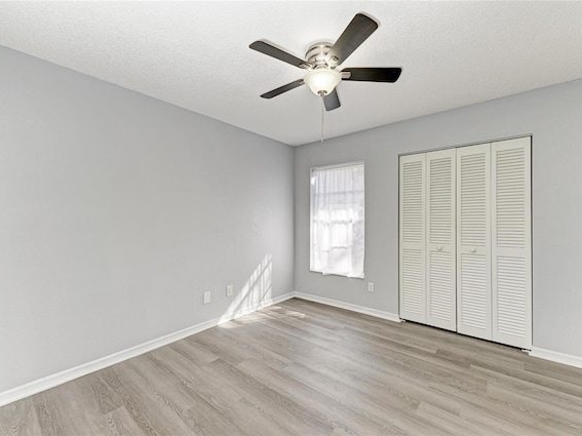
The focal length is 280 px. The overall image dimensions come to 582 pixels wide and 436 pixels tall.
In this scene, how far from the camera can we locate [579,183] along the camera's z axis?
2.29 m

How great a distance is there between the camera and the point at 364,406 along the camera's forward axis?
1902mm

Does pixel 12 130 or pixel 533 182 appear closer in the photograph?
pixel 12 130

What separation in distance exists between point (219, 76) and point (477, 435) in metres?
3.15

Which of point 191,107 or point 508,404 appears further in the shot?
point 191,107

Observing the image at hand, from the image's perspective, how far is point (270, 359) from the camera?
2576mm

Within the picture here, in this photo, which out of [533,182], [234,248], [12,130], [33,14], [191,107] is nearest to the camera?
[33,14]

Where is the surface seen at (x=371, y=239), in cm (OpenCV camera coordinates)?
(108, 29, 367)

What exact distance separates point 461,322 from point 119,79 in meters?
4.13

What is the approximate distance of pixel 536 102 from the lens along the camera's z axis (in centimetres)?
250

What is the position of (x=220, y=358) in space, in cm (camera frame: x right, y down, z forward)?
(-65, 130, 262)

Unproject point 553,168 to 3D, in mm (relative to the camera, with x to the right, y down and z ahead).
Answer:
(2391, -449, 2412)

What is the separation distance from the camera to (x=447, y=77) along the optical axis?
2.33m

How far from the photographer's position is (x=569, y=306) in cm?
233

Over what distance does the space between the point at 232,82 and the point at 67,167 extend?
1531 millimetres

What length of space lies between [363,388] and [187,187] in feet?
8.53

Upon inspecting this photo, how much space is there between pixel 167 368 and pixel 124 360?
477 millimetres

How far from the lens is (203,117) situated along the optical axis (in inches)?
131

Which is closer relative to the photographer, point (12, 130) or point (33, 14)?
point (33, 14)

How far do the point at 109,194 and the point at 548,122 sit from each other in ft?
13.3

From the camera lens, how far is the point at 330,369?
238 centimetres

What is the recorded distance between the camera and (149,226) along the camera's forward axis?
2.85 m

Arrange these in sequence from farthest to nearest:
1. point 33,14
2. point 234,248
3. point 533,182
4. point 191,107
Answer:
point 234,248
point 191,107
point 533,182
point 33,14
